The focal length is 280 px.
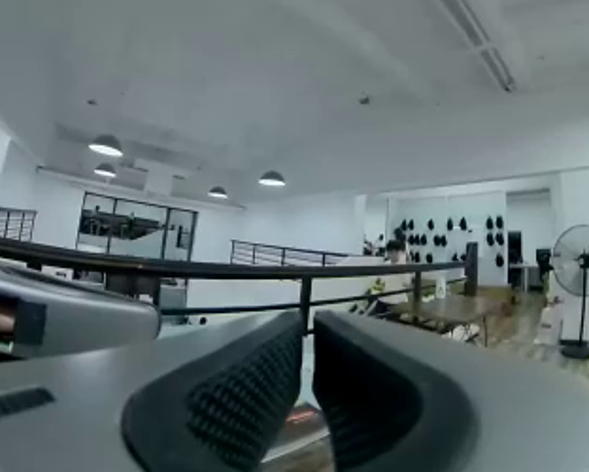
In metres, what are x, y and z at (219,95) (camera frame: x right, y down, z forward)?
(-1.265, -2.268, 4.216)

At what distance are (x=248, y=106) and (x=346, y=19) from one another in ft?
8.174

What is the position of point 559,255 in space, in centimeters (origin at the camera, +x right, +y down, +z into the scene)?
(302.4, 39.0, 258.3)

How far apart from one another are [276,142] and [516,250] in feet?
17.916

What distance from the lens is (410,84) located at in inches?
135.24

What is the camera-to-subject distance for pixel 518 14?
177.5 centimetres

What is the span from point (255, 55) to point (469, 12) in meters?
2.606

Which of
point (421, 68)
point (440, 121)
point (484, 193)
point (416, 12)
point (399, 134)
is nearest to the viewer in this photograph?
point (416, 12)

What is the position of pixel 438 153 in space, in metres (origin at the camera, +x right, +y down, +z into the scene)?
(2.217, -1.189, 3.897)

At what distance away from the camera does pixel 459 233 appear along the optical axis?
17.406ft

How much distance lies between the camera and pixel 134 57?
10.372ft

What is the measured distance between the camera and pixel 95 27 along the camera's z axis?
8.237ft

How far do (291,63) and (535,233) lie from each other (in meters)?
5.328

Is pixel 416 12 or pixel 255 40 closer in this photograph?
pixel 416 12

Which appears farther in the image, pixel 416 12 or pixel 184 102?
pixel 184 102

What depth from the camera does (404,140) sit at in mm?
4319

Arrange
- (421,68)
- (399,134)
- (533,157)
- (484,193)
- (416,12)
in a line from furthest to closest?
1. (484,193)
2. (399,134)
3. (421,68)
4. (533,157)
5. (416,12)

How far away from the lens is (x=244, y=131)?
552.6cm

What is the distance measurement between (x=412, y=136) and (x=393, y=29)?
199.9 cm

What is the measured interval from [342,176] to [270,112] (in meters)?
1.828

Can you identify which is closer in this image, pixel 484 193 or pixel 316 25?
pixel 316 25

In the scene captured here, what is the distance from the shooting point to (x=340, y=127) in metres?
5.213

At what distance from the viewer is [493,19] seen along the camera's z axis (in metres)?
1.875
